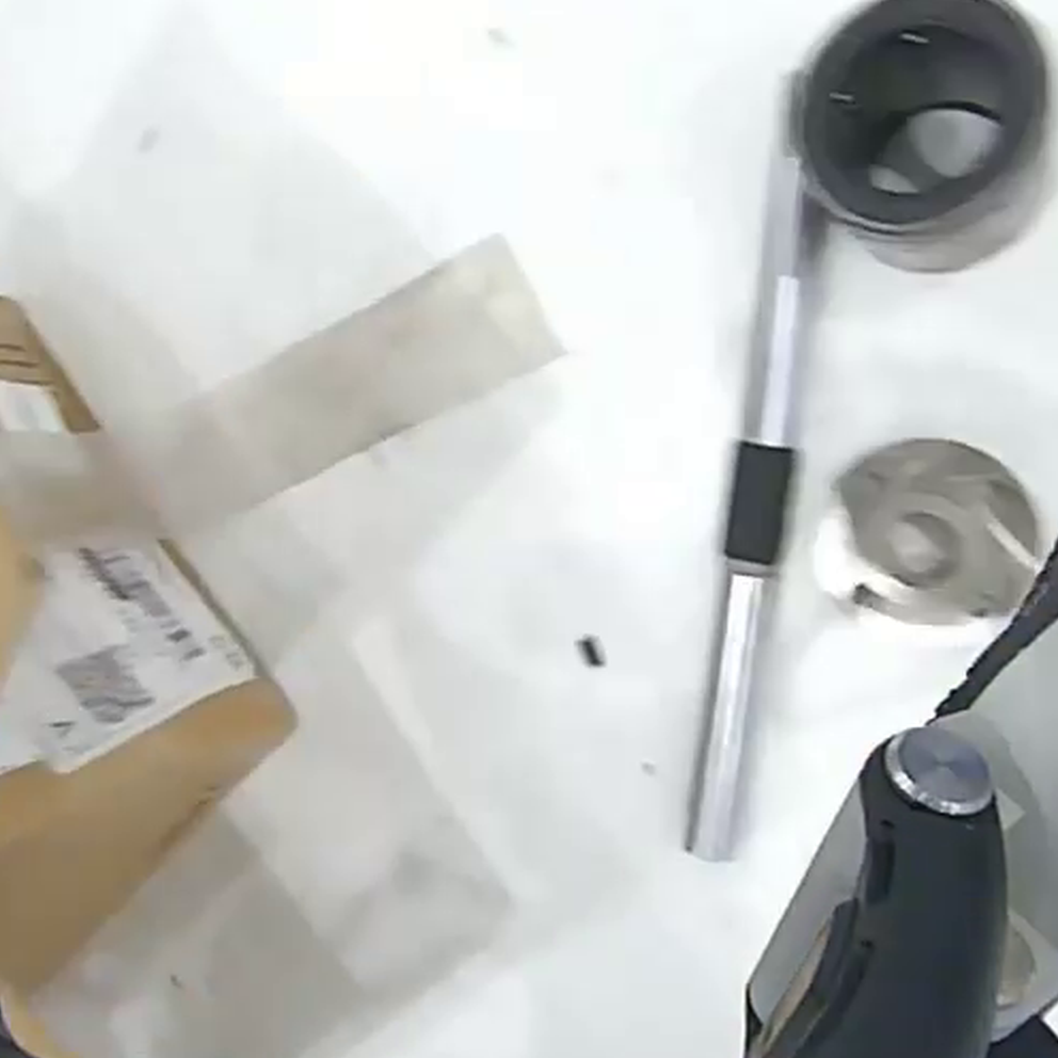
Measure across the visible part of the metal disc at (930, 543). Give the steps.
Physical size ≈ 4.8 cm
Edge pixels: (905, 621), (964, 444)
Size in pixels = √((964 − 905)² + (621 − 444)²) = 187 px
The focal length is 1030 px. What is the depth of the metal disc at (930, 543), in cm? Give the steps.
Depth = focal length × physical size ÷ size in pixels = 1030 × 4.8 ÷ 187 = 26.4 cm
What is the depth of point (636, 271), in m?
0.317
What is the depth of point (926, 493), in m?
0.259
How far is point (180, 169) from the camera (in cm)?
41.8
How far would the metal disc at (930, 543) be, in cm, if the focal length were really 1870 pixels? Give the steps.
Depth = focal length × physical size ÷ size in pixels = 1870 × 4.8 ÷ 187 = 48.0 cm
